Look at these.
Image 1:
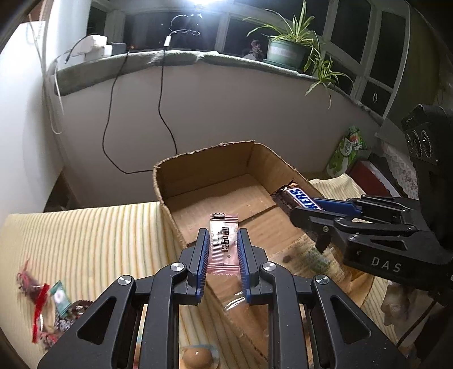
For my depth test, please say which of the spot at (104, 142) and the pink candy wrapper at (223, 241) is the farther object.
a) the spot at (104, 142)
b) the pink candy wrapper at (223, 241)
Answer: a
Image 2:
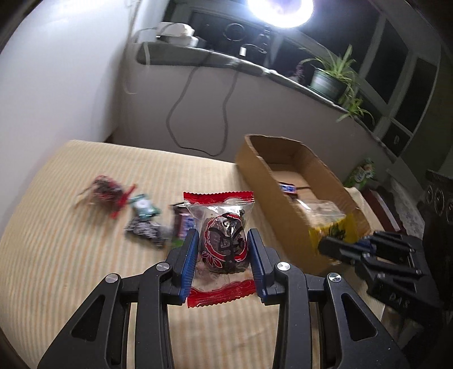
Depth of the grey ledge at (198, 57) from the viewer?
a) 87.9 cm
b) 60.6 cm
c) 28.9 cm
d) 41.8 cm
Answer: d
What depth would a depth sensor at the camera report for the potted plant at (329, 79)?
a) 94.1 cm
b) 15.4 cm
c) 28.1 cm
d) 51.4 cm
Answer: d
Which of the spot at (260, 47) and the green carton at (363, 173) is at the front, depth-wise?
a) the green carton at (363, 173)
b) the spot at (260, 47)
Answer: b
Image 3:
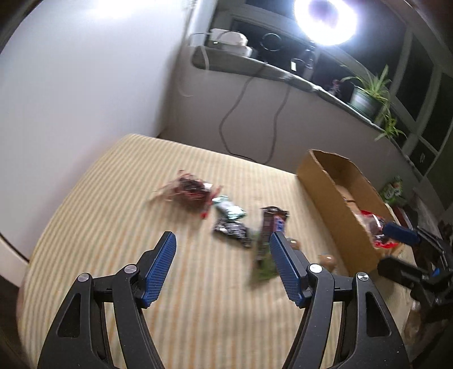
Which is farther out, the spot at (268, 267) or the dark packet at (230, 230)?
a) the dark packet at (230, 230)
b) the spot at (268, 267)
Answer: a
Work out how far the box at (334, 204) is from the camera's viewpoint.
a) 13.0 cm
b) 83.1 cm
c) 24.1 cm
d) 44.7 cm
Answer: c
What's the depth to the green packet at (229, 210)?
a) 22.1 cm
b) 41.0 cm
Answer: a
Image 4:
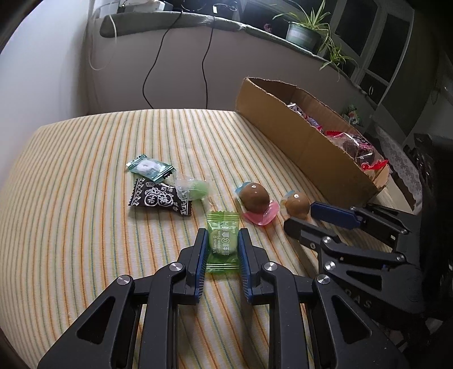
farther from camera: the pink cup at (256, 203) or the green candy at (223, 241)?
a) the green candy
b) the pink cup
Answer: b
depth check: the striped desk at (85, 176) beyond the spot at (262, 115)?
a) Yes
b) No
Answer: b
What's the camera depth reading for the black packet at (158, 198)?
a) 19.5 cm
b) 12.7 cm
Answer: b
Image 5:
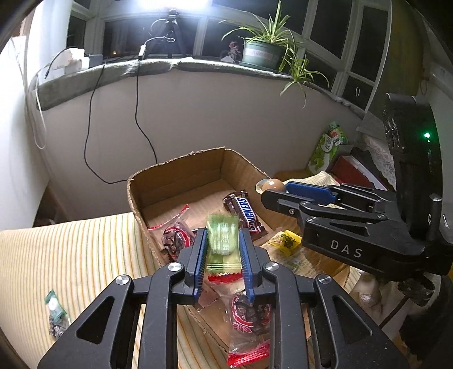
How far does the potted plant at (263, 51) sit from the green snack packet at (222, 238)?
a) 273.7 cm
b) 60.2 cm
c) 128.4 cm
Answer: b
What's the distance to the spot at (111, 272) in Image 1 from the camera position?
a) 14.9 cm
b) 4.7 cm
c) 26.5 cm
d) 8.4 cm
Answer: a
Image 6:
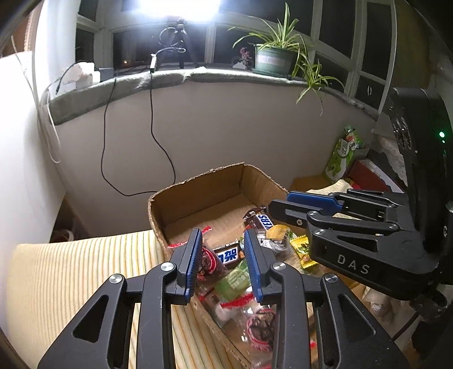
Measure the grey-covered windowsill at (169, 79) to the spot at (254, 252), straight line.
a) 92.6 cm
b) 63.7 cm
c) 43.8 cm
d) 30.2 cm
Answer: c
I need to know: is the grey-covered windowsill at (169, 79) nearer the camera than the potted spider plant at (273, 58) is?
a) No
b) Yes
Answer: b
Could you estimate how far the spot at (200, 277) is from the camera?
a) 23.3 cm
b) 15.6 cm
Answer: b
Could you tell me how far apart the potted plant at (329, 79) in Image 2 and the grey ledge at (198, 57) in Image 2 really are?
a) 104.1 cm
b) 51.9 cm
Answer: b
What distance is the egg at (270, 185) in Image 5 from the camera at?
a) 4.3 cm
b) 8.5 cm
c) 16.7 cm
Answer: c
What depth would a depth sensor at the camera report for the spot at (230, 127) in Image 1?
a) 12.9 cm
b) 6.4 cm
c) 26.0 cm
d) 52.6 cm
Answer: d
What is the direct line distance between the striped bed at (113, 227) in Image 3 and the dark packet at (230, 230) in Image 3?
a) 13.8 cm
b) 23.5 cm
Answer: a
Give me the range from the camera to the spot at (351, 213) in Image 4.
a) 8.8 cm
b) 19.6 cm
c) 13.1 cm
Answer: c
